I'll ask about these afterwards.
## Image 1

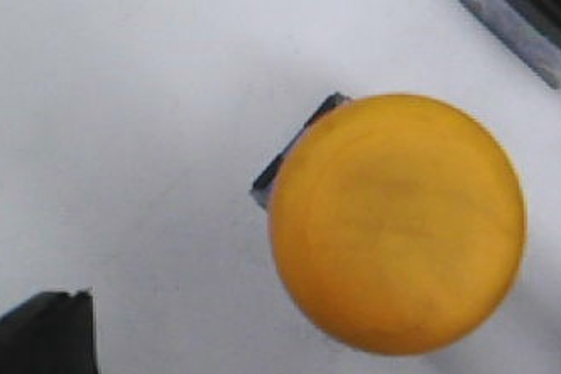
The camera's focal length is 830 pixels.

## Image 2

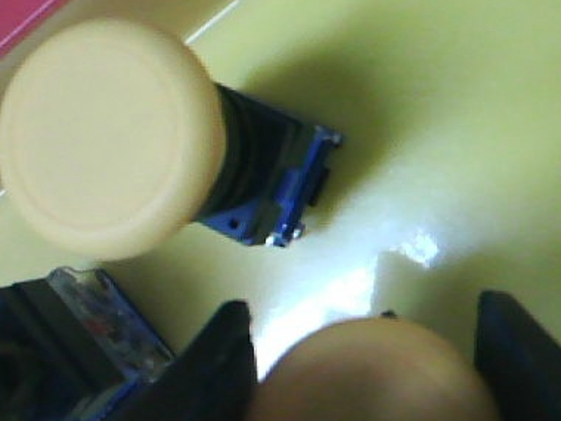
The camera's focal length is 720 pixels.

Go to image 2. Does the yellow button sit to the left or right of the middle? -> left
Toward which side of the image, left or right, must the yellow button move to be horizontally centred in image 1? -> left
